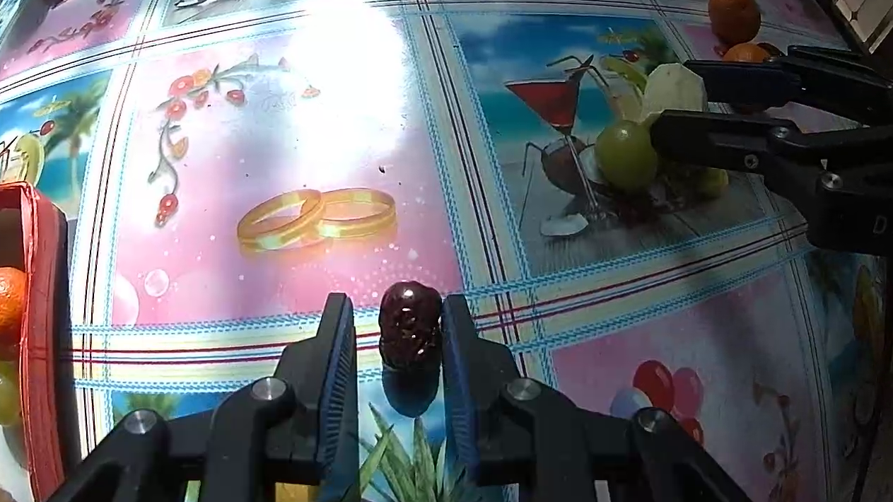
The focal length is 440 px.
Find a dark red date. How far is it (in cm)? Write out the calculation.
Location: (410, 330)
Endpoints: (410, 281), (410, 367)
Size in the image = 367 - 281 = 86 px
Actual size ≈ 2.4 cm
Depth = focal length · actual size / size in the image = 440 · 2.4 / 86 = 12.3 cm
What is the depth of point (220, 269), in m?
0.14
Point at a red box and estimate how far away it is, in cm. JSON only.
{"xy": [44, 283], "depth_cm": 11.2}
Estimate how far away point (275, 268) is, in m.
0.14
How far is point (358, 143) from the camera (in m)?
0.16
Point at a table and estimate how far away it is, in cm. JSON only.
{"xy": [331, 85], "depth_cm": 17.1}
